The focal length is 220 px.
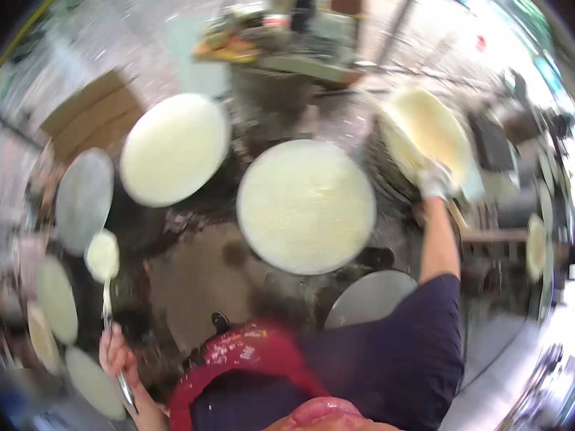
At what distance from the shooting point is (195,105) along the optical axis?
22.63 inches

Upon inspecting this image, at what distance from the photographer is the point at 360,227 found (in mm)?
607

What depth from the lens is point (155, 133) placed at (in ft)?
1.748

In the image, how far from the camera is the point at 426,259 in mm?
381

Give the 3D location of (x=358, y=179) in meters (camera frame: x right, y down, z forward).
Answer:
(0.212, -0.109, 0.638)

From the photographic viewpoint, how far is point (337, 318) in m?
0.551

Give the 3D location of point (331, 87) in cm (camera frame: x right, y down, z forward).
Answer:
(32.8, -98.2, 146.1)

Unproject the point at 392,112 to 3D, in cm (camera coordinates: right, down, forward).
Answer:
(35.5, -35.9, 63.9)

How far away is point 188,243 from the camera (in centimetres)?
122.4

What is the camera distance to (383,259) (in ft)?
2.741

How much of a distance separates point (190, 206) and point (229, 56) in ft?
2.234

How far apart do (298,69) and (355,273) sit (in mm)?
675

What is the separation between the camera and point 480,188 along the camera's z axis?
96.4cm

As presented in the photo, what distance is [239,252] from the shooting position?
1.254 m

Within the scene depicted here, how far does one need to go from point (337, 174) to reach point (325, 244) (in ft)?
0.680

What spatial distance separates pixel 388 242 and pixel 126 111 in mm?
2199
